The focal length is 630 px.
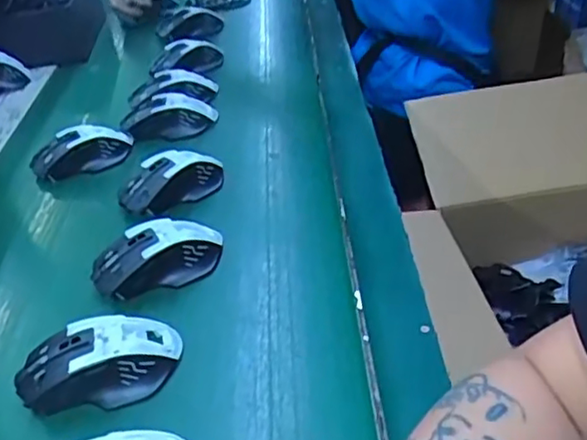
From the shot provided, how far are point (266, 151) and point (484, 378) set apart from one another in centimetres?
41.7

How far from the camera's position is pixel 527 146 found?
1.052 m

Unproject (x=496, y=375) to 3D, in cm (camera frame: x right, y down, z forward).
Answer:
(11.2, 8.6, 34.7)

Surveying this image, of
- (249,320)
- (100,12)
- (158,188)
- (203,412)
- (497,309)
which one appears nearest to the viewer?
(203,412)

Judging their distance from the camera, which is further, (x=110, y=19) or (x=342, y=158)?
(x=110, y=19)

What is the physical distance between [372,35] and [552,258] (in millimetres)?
465

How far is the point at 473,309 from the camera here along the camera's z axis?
2.238 feet

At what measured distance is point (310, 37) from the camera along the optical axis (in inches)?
37.20

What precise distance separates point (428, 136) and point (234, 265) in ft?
1.777

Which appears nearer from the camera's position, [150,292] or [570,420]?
[570,420]

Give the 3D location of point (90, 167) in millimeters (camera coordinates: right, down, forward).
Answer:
(-228, -59, 703)

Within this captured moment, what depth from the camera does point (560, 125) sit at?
1017 millimetres

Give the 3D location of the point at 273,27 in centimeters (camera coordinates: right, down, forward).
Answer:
(-3.1, -29.8, 97.9)

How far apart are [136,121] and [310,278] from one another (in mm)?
339

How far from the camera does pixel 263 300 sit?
0.513m

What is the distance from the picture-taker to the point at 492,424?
31.2cm

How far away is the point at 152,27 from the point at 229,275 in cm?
66.4

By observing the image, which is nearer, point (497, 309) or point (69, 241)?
point (69, 241)

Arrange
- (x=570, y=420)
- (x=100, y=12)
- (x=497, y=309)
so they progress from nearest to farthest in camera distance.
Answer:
(x=570, y=420) < (x=497, y=309) < (x=100, y=12)

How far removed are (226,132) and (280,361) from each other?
1.210 ft

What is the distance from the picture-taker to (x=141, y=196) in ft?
2.051

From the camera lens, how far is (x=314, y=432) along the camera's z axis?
0.415 metres

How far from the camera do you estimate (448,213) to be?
31.87 inches
